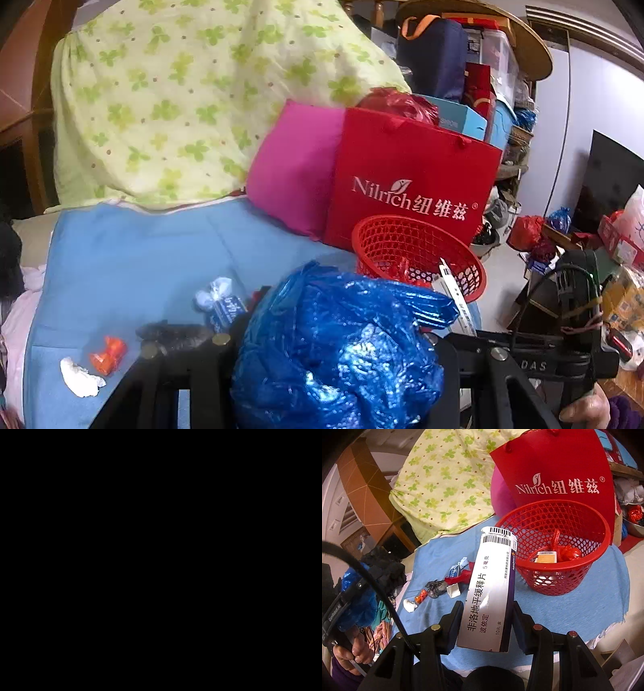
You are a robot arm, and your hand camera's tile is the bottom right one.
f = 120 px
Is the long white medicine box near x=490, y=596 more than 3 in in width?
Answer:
No
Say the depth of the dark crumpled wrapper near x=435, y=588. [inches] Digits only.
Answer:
16.1
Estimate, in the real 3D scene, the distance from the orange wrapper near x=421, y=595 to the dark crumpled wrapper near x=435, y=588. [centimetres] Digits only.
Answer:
13.4
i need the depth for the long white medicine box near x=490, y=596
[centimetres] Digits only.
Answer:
10.5
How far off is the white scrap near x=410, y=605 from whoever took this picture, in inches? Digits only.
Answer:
17.9
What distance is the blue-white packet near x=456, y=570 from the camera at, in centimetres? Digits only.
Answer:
39.6
